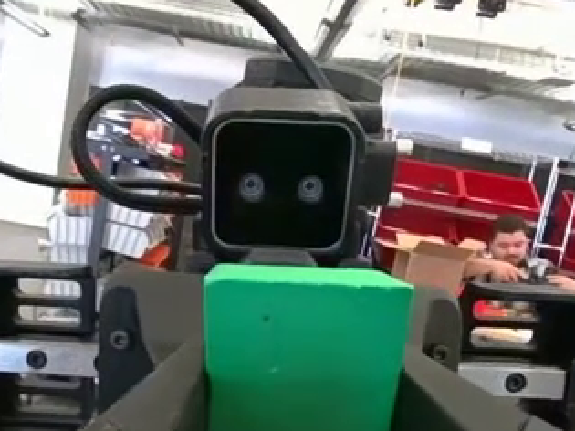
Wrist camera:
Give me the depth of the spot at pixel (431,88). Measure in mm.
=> ~4892 mm
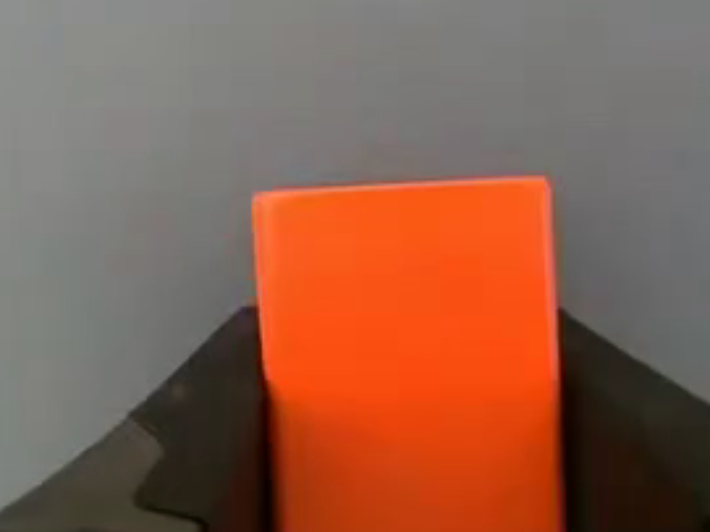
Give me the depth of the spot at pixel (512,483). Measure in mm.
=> ~86 mm
